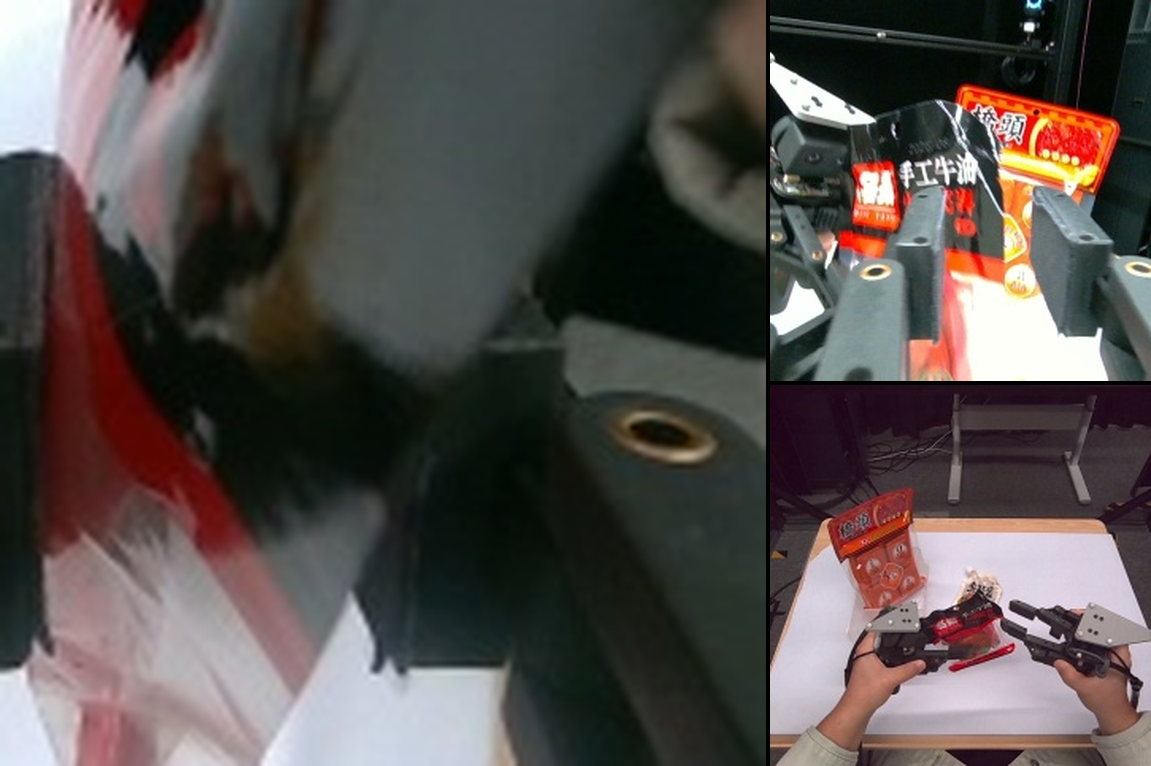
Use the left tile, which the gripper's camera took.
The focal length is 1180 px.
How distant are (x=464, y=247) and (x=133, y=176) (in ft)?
0.094

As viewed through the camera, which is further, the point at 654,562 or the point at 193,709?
the point at 193,709

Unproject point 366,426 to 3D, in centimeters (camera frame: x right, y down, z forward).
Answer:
(-0.1, 0.3, 7.2)

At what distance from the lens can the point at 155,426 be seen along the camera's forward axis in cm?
8.4

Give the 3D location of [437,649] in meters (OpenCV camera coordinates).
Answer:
(0.004, 0.021, 0.097)

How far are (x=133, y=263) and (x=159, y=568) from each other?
2.3 centimetres

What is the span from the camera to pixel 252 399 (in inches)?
2.99

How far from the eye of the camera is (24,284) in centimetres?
9.0

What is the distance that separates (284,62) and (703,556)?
37mm

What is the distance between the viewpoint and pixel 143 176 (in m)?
0.079

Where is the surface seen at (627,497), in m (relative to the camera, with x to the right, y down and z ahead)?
(0.014, 0.007, 0.079)

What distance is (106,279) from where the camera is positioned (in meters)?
0.085

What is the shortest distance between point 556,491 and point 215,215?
3.1cm

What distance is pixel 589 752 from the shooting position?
8.3 centimetres

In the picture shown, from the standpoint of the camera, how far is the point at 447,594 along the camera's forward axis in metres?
0.094

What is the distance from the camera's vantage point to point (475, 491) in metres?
0.090

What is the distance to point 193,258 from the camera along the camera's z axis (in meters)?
0.075

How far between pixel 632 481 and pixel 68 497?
0.135 feet
